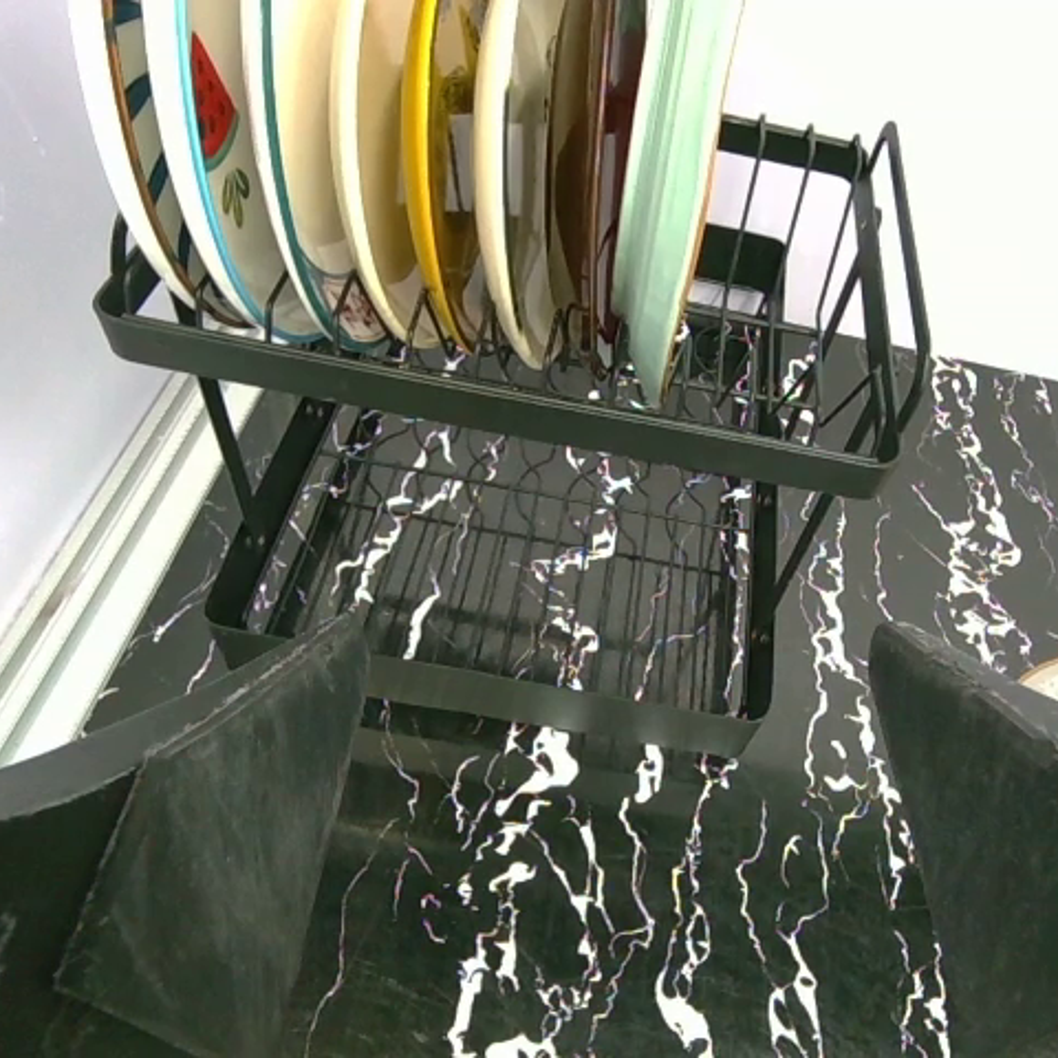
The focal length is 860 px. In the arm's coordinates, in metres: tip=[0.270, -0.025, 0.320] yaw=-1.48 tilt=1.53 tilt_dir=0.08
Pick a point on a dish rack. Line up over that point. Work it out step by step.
Dish rack: pixel (501, 397)
Going straight down, the gripper lands at: (518, 991)
Gap right in the image ≈ -0.031 m
Gap up in the image ≈ 0.126 m
Image right, in the arm's axes = (cos(yaw), sin(yaw)) = (cos(-1.48), sin(-1.48)) = (0.091, -0.996)
Image up, in the arm's axes = (-sin(yaw), cos(yaw)) = (0.996, 0.091)
Move = gap right * image right + gap up * image up = -0.031 * (0.091, -0.996) + 0.126 * (0.996, 0.091) = (0.123, 0.042) m
New position = tip + move = (0.270, -0.025) + (0.123, 0.042) = (0.393, 0.017) m
Distance to move = sqrt(0.123^2 + 0.042^2) = 0.130 m
Lined up already (within 0.02 m)? 0.130 >= 0.02, so no
